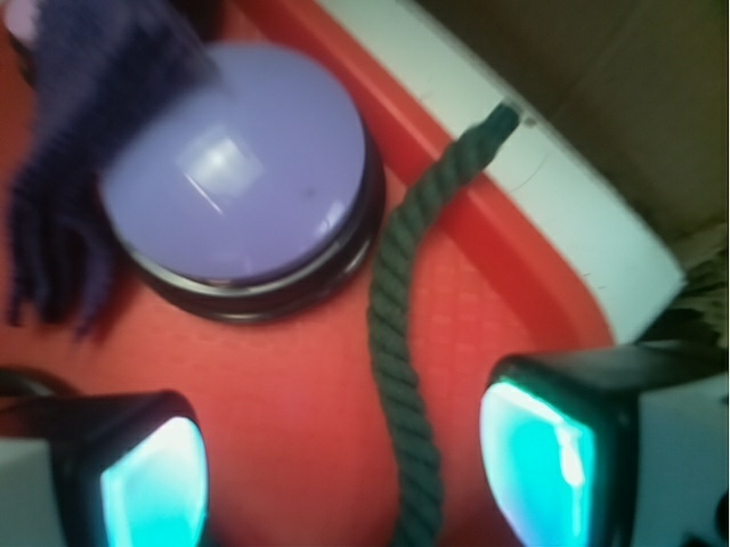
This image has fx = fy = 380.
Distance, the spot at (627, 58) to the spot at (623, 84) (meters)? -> ~0.009 meters
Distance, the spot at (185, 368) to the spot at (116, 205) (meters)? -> ~0.053 meters
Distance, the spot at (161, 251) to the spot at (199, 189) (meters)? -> ~0.017 meters
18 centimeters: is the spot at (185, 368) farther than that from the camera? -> no
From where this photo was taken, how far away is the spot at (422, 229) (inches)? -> ~4.4 inches
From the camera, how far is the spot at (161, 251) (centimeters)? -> ~9.0 centimeters
